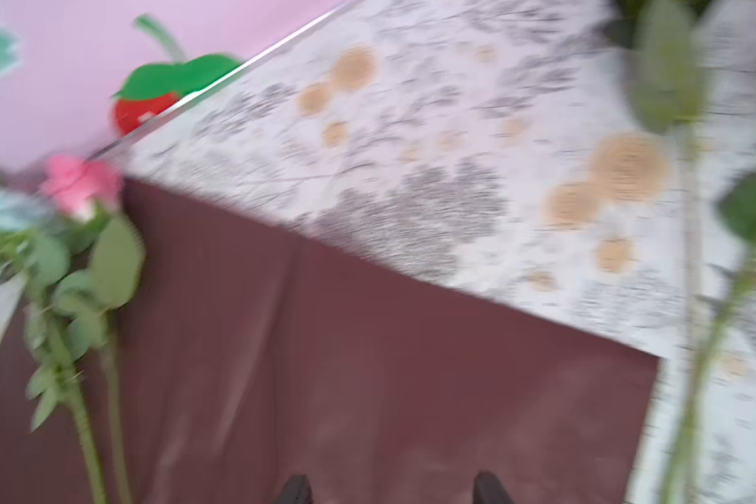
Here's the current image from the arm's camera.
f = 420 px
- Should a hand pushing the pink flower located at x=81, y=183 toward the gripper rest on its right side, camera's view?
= no
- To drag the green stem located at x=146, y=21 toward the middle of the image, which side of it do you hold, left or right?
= right
